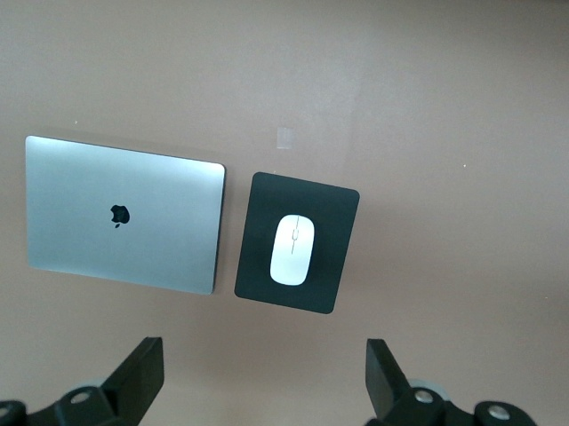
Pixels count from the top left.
Forward distance along the gripper's axis, fingertips to the grey laptop (m)?
roughly 0.371 m
Relative to the claw's center line in the wrist camera, how far up or down is the grey laptop (m)?
up by 0.032 m
Determine whether the mouse is within 0.86 m of the end-effector fingertips.
yes
What lateral correction lines the TCP up with the grey laptop (m)?
left by 0.247 m
